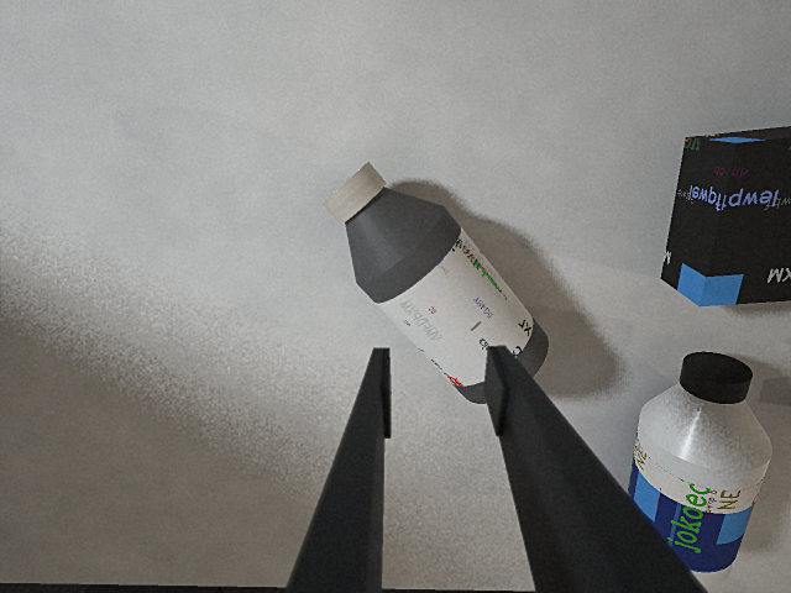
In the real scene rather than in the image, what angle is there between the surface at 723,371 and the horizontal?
approx. 90 deg
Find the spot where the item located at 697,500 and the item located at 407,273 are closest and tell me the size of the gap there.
approx. 0.080 m
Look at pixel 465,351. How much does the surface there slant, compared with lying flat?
approx. 6 deg
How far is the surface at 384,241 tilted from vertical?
approx. 58 deg
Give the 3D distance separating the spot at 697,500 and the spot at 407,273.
approx. 0.210 m
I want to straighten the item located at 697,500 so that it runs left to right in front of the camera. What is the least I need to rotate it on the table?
approx. 83 deg
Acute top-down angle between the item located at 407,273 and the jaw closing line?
approx. 51 deg
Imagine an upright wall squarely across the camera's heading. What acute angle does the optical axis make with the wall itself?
approx. 25 deg
